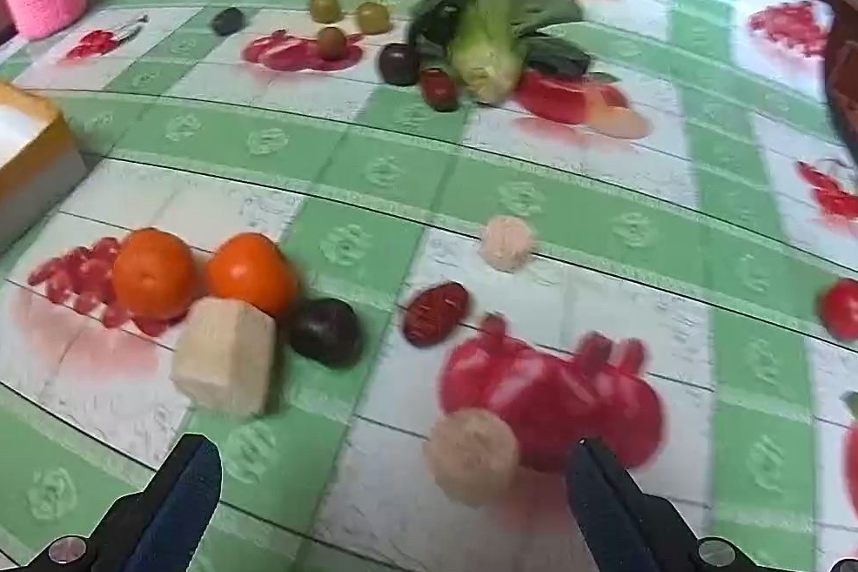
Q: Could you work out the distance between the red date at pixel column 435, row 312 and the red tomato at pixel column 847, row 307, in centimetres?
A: 20.1 cm
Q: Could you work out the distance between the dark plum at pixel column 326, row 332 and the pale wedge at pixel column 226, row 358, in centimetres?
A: 3.7 cm
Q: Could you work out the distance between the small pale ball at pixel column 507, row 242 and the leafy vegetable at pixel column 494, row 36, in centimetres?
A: 14.3 cm
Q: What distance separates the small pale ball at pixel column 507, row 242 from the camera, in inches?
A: 8.4 in
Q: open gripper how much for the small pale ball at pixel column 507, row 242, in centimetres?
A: 2.4 cm
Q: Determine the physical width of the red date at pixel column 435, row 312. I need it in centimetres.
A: 2.0 cm
